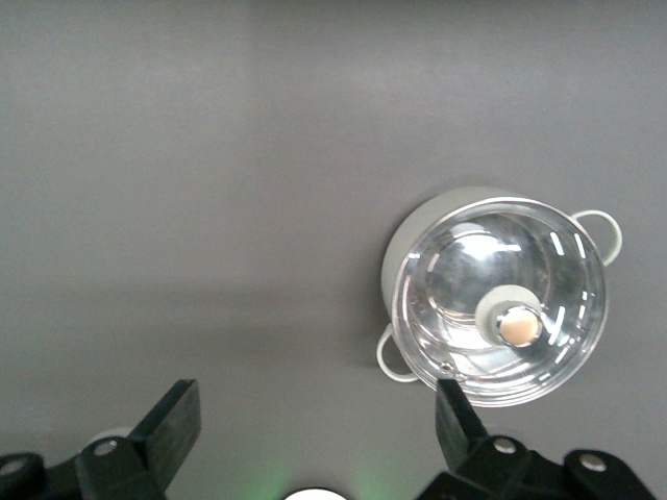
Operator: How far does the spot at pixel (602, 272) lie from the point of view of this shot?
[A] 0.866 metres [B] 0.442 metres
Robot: [B]
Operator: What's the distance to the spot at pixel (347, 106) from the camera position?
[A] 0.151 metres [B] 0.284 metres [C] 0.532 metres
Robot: [C]
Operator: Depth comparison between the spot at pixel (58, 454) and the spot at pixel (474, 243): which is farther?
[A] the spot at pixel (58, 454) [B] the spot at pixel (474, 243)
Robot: [A]
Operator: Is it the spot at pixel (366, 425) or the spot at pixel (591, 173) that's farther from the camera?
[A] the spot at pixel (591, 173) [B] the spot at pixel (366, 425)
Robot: [B]
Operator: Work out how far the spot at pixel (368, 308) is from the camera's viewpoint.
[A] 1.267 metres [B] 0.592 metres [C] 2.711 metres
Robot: [B]
